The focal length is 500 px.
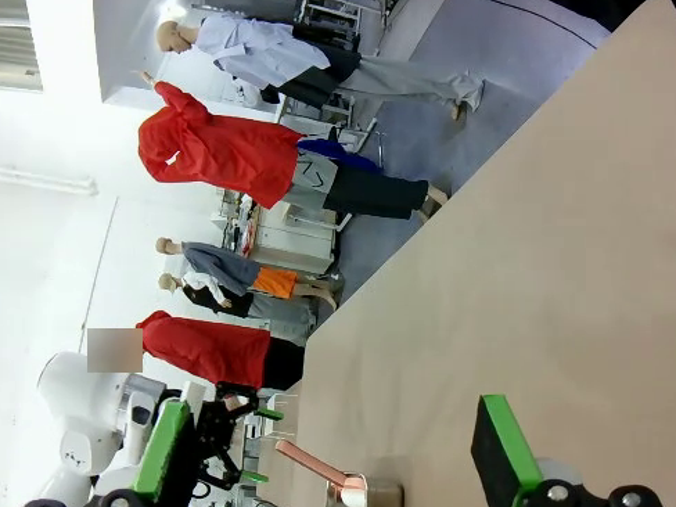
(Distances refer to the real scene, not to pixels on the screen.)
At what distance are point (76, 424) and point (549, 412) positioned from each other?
0.576 m

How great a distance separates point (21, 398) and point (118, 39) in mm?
3498

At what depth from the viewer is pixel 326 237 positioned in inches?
170.73

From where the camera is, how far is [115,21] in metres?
3.377

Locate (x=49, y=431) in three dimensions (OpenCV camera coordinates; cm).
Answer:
(-286.5, 171.9, 416.5)

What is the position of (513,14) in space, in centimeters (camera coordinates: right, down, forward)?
(84.6, -117.5, 215.9)

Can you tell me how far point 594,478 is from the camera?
31.1 centimetres

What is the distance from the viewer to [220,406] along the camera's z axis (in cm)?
63.0

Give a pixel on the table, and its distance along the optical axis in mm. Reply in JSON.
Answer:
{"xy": [564, 256], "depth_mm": 412}

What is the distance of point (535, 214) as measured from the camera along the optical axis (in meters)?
0.468

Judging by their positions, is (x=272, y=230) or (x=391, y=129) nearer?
(x=391, y=129)

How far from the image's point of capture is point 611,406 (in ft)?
1.040

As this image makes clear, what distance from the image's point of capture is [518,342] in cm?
45.2

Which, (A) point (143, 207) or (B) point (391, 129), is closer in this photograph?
(B) point (391, 129)

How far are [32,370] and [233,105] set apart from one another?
3.246 m

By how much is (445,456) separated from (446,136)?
238.1cm

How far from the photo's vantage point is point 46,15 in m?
3.004

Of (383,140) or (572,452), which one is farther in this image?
(383,140)
